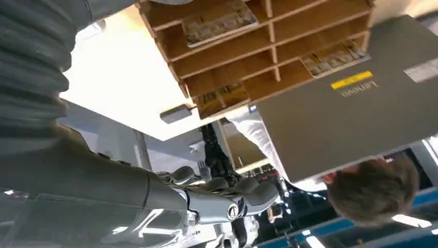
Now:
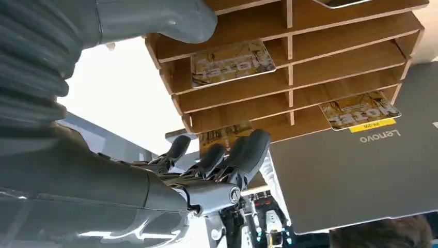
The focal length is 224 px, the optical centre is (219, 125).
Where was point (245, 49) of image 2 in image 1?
[229, 10]
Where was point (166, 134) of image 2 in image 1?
[161, 114]
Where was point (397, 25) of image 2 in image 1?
out of view
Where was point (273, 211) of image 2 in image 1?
[270, 185]
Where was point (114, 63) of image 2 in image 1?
[106, 44]
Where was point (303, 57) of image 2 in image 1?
[281, 13]
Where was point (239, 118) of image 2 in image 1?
[230, 78]
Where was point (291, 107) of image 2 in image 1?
[275, 63]
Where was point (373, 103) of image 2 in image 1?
[346, 49]
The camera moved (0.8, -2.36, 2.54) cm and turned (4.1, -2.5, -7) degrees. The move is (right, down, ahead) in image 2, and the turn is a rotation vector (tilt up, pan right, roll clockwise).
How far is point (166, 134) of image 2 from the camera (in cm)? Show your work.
In image 1: (161, 114)
Lens distortion: small
With the camera's turn undone = (161, 114) rotated by (-4.1, 2.5, 7) degrees = (172, 124)
Disparity in y = 124 - 134 = -10 px
Pixels from centre = 124 - 125 = -1 px
Depth = (focal length * move down - pixels from centre * move ahead) / disparity = (224 * (-2.36) - (-1) * 2.54) / (-10) = (-528.64 - (-2.54)) / (-10) = -526.1 / (-10) = 52.6 cm
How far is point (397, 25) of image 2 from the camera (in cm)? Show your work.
In image 1: out of view, so can't triangulate
Depth ~ 17.0 cm
